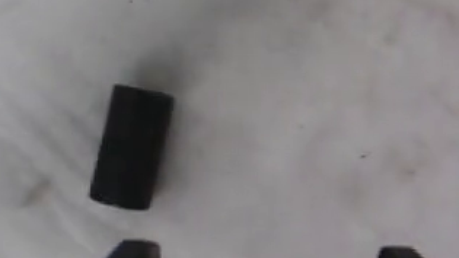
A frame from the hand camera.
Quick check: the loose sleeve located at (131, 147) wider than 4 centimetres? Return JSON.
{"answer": false}

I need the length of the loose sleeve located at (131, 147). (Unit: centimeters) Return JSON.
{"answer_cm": 3.3}

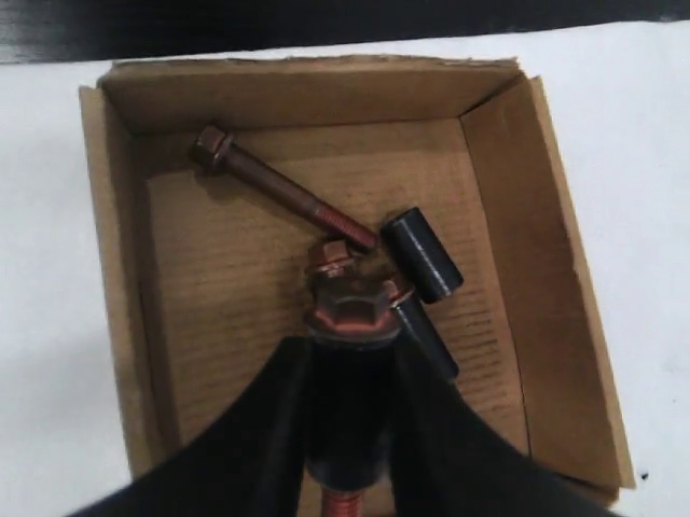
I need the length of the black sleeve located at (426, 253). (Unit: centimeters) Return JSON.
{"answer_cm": 3.4}

